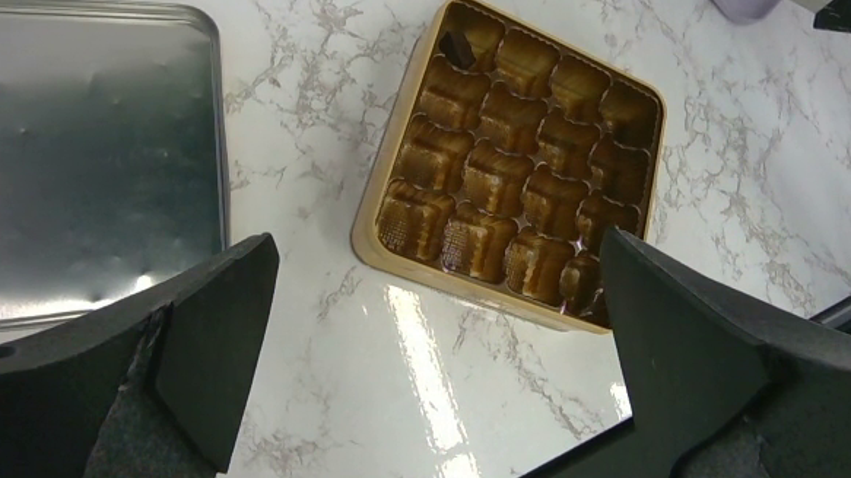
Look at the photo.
Input: Is the gold tray at (390,260) to the right of the silver tin at (91,158) or to the left of it, in the image?
Output: Right.
Input: In this photo, would you say the gold tray at (390,260) is down or up from the silver tin at (91,158)?
Output: Down.
